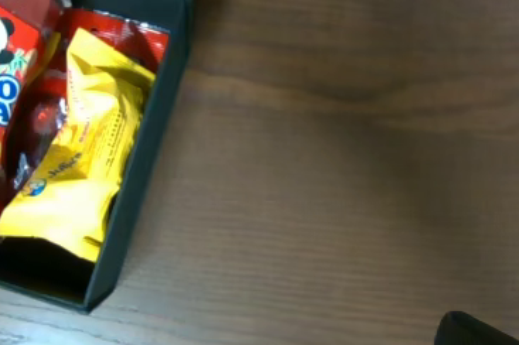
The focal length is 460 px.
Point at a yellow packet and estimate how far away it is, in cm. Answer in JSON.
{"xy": [55, 212], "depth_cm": 24.0}
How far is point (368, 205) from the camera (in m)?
0.32
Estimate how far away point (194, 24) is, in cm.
33.2
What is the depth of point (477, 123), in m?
0.33
